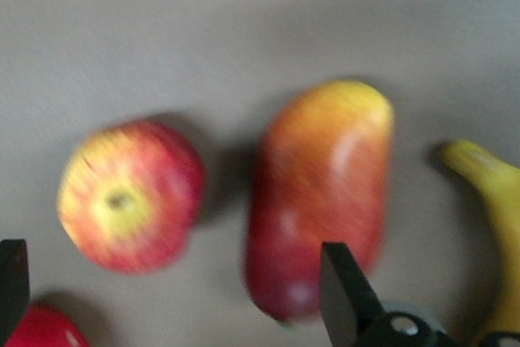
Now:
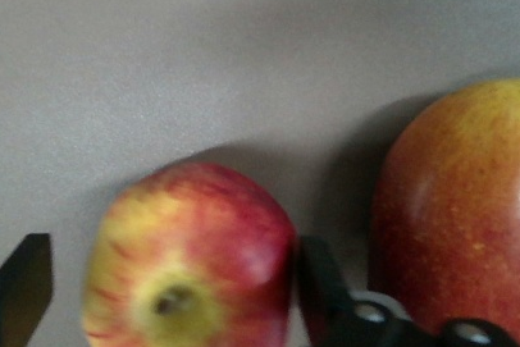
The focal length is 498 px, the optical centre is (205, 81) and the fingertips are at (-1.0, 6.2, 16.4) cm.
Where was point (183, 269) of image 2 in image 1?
[129, 183]
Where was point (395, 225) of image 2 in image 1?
[264, 170]
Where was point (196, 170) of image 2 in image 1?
[144, 124]
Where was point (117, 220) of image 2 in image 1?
[89, 150]
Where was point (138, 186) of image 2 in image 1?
[105, 130]
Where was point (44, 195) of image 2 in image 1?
[33, 134]
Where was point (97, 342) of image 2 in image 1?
[70, 225]
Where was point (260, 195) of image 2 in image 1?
[185, 144]
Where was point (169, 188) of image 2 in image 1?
[126, 133]
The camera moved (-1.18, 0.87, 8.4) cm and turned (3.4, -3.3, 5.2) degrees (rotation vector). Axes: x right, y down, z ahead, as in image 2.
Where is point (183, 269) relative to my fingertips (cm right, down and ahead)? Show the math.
Match in image 1: (129, 183)
Lens distortion: small
Corrected for the turn = (129, 183) rotated by (-3.4, 3.3, -5.2) degrees = (168, 219)
Shift in y = 219 - 269 = -50 px
Pixels from centre = 219 - 81 = 138 px
Depth = (focal length * move down - pixels from centre * move ahead) / shift = (498 * 0.87 - 138 * 8.4) / (-50) = (433.26 - 1159.2) / (-50) = -725.94 / (-50) = 14.5 cm
Right of the camera = (x - centre x) * depth / focal length = (183 - 205) * 14.5 / 498 = -0.6 cm
Down from the camera = (y - centre y) * depth / focal length = (269 - 81) * 14.5 / 498 = 5.5 cm
Offset = (right, down, depth) - fingertips = (-0.6, 5.5, 14.5) - (-1.0, 6.2, 16.4) = (0.4, -0.7, -1.9) cm
Between the fingers? yes
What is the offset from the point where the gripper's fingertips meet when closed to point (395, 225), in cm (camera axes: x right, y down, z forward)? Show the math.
Match in image 1: (264, 170)
Lens distortion: small
Corrected for the turn = (264, 170) rotated by (-3.4, 3.3, -5.2) degrees = (304, 195)
Shift in x = 304 - 395 = -91 px
Pixels from centre = 304 - 205 = 99 px
Depth = (focal length * move right - pixels from centre * move ahead) / shift = (498 * (-1.18) - 99 * 8.4) / (-91) = (-587.64 - 831.6) / (-91) = -1419.24 / (-91) = 15.6 cm
Right of the camera = (x - centre x) * depth / focal length = (395 - 205) * 15.6 / 498 = 6.0 cm
Down from the camera = (y - centre y) * depth / focal length = (225 - 81) * 15.6 / 498 = 4.5 cm
Offset = (right, down, depth) - fingertips = (6.0, 4.5, 15.6) - (-1.0, 6.2, 16.4) = (7.0, -1.7, -0.8) cm
Between the fingers? no
